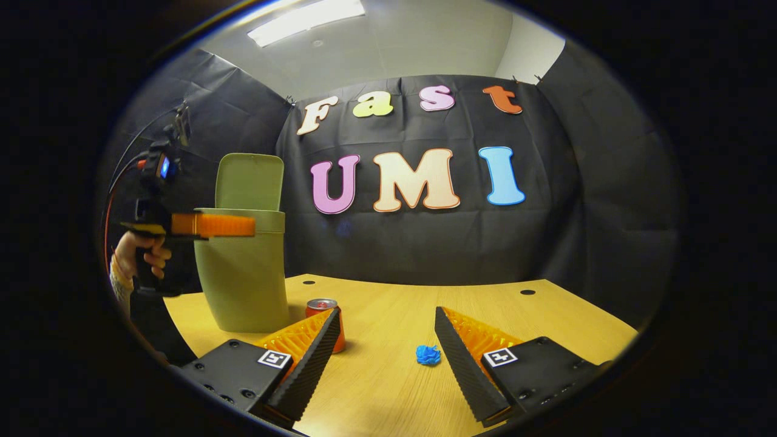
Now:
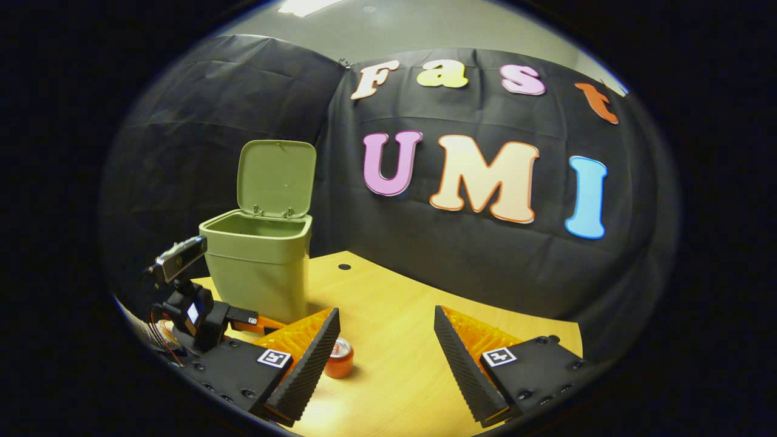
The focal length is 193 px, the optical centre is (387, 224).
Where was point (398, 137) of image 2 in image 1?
[340, 162]
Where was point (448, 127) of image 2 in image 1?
[380, 147]
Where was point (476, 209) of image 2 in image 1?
[411, 205]
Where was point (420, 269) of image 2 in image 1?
[377, 269]
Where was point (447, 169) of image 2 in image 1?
[383, 180]
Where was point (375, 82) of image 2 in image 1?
[318, 118]
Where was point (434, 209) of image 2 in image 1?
[379, 214]
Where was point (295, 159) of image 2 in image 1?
[266, 175]
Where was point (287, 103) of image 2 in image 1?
[245, 137]
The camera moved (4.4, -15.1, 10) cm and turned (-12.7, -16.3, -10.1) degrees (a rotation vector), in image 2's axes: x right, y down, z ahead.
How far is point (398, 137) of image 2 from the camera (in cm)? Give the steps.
Match in image 1: (340, 162)
Lens distortion: too large to triangulate
Estimated depth: about 72.4 cm
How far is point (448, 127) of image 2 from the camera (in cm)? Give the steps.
Match in image 1: (380, 147)
Lens distortion: too large to triangulate
Estimated depth: about 59.9 cm
